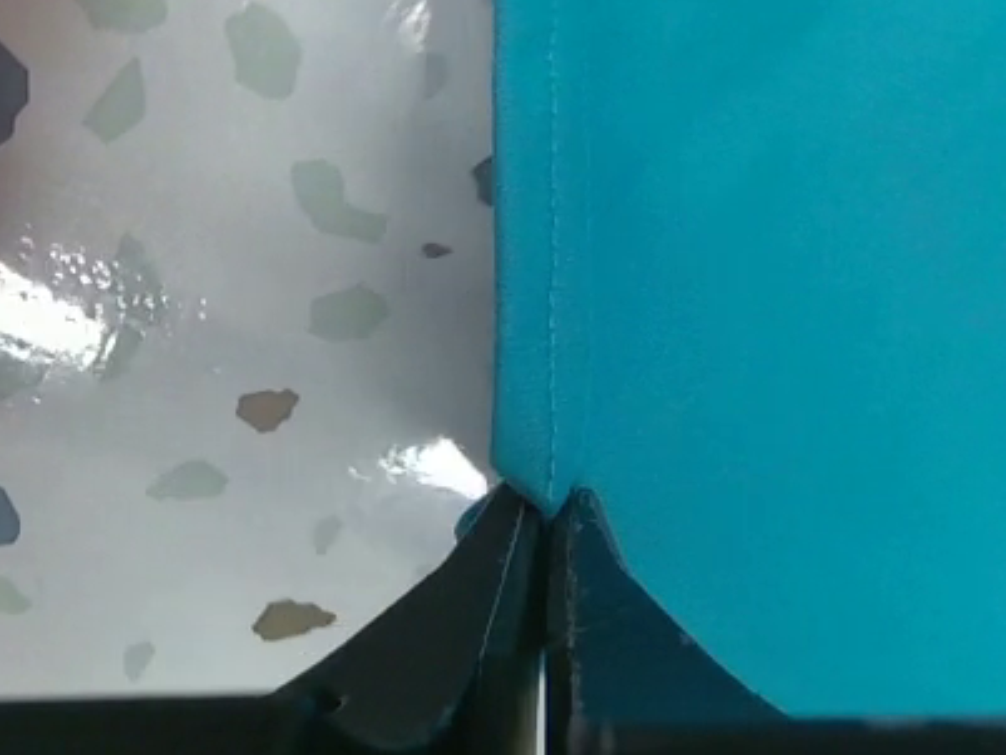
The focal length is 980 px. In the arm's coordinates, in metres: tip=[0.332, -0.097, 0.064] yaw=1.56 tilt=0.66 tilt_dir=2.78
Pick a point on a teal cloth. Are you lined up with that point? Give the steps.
Teal cloth: pixel (947, 63)
Where the gripper would land, going straight down: (497, 416)
Gap right in the picture ≈ 0.091 m
Gap up in the picture ≈ 0.069 m
Picture right, in the arm's axes = (cos(yaw), sin(yaw)) = (cos(1.56), sin(1.56)) = (0.011, 1.000)
Picture up, in the arm's axes = (-sin(yaw), cos(yaw)) = (-1.000, 0.011)
Move = gap right × picture right + gap up × picture up = 0.091 × (0.011, 1.000) + 0.069 × (-1.000, 0.011) = (-0.068, 0.092) m
Target = tip + move = (0.332, -0.097) + (-0.068, 0.092) = (0.264, -0.005) m
Distance to move = √((-0.068)² + 0.092²) = 0.114 m
Lined up (within 0.02 m)? 0.114 ≥ 0.02, so no
